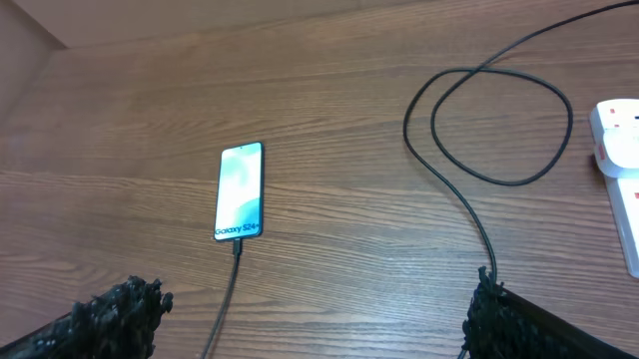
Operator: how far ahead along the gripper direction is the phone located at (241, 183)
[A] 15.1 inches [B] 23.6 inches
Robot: [A]
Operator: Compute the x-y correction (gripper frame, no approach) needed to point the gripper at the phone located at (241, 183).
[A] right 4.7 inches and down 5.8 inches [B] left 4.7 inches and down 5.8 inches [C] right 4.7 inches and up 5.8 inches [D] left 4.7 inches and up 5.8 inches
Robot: [B]
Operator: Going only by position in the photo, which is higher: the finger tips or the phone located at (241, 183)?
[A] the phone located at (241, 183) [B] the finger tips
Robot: [A]
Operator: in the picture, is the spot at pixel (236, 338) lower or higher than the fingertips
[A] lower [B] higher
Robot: [A]
